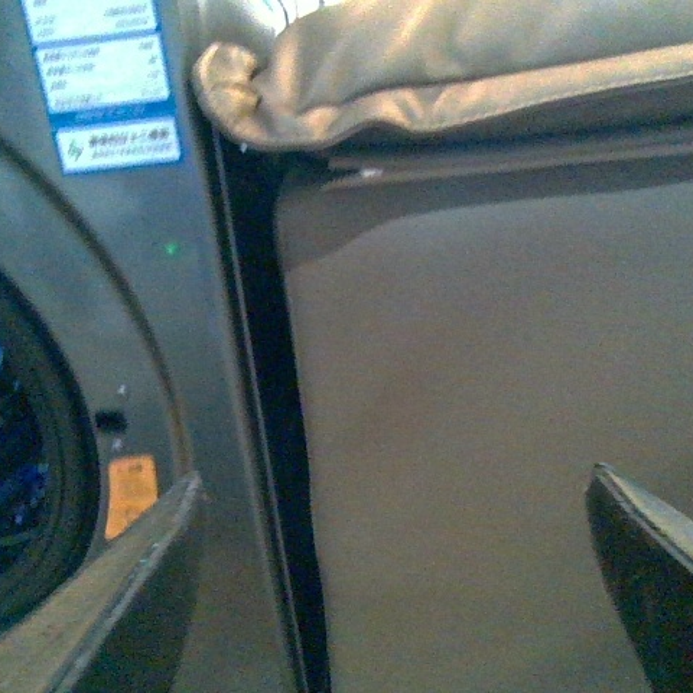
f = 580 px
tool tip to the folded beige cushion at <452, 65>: 0.261 metres
